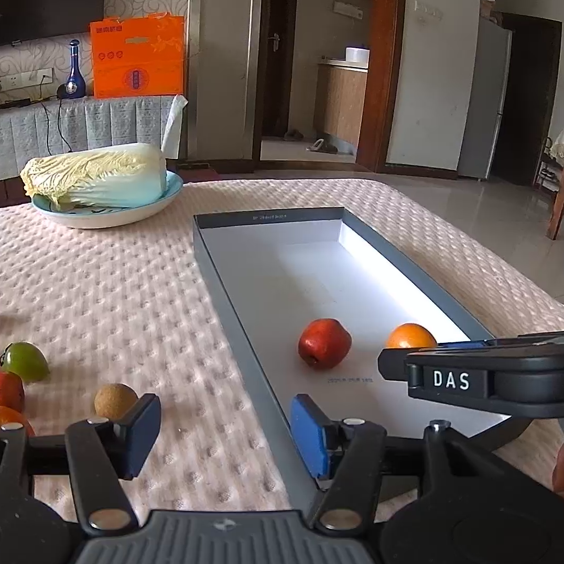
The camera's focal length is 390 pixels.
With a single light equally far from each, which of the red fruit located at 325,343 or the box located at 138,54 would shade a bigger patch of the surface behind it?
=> the box
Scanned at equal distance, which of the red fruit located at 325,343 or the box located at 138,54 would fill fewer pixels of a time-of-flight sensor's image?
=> the red fruit
